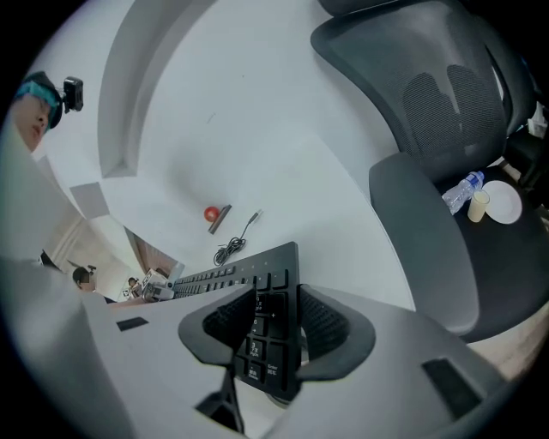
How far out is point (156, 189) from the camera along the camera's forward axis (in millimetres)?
679

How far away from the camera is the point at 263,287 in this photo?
0.115 m

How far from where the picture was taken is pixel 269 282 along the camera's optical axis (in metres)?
0.117

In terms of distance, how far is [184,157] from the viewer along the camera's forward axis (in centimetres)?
51.8

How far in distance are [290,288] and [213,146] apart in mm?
594

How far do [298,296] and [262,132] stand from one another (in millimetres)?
513

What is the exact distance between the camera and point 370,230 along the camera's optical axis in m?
0.143

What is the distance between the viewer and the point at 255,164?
1.736 ft

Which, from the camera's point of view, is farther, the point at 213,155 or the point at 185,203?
the point at 185,203

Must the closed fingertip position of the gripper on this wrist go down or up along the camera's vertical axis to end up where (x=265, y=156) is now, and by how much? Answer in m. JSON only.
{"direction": "up", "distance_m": 0.306}

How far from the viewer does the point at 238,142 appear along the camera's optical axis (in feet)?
1.529

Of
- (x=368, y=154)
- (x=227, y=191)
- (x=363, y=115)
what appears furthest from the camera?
(x=227, y=191)

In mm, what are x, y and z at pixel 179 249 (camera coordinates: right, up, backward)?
(-666, -213, -769)

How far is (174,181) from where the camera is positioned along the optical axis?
0.625 m

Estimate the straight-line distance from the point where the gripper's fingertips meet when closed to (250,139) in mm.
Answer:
508

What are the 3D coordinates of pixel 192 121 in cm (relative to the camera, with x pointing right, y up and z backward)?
(-33.6, 39.3, -39.8)

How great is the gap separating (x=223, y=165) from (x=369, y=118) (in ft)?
2.029

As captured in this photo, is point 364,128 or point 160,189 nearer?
point 364,128

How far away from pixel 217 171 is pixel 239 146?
17.7cm

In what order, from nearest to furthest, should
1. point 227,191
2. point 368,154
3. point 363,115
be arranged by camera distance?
point 363,115, point 368,154, point 227,191

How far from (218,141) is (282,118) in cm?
27.4

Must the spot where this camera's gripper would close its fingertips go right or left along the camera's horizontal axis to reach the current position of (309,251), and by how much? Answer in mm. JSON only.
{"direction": "right", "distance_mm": 58}

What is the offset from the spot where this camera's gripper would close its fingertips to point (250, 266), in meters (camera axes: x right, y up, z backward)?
(-0.022, 0.000, -0.032)

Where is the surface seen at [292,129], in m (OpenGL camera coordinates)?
(0.062, 0.321, -0.410)

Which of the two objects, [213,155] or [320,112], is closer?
[320,112]

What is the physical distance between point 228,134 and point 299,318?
57.9 cm

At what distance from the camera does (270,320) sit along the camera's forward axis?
0.100 meters
